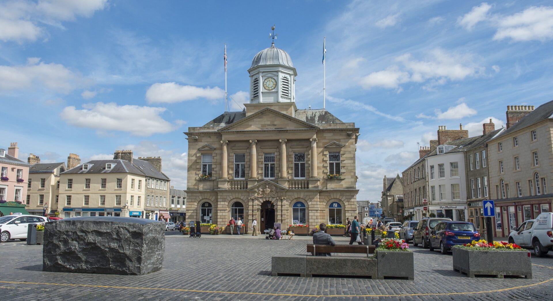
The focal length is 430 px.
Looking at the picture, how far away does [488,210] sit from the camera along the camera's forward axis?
52.6 ft

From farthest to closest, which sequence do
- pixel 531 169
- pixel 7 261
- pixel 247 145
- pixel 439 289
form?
pixel 247 145 → pixel 531 169 → pixel 7 261 → pixel 439 289

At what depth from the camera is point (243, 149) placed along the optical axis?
128ft

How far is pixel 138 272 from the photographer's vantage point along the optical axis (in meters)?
11.6

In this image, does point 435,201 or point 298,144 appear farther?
point 435,201

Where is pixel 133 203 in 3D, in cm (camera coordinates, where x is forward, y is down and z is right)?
(5853, 715, -1950)

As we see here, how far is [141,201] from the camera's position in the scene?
2409 inches

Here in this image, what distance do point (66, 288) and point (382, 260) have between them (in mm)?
7728

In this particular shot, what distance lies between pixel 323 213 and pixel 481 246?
2523 centimetres

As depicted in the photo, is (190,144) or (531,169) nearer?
(531,169)

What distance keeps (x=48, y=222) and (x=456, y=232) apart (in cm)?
1670

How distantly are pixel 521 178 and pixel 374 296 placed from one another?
30.9 meters

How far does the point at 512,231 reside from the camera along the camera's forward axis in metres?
22.5

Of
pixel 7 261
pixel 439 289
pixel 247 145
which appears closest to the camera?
pixel 439 289

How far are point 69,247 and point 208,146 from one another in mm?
27585

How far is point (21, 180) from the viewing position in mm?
52281

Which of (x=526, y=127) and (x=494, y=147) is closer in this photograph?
(x=526, y=127)

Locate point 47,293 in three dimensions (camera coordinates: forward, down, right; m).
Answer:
(9.01, 3.01, -4.79)

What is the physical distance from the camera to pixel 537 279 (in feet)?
38.9

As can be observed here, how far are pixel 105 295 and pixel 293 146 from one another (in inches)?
1178

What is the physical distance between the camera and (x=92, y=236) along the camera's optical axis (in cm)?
1199

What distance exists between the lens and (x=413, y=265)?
1135cm

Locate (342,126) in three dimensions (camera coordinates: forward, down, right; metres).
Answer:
(38.41, -2.12, 5.93)
